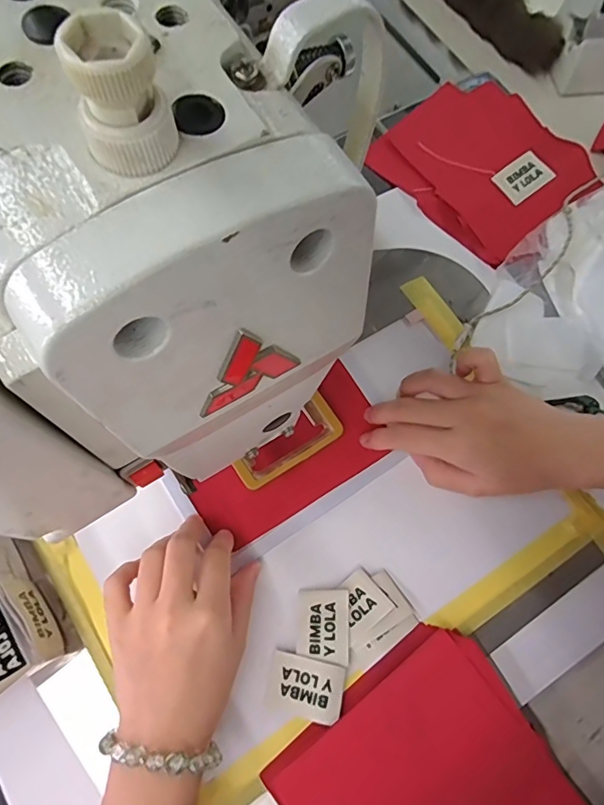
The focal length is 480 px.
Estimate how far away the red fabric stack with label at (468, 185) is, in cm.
44.6
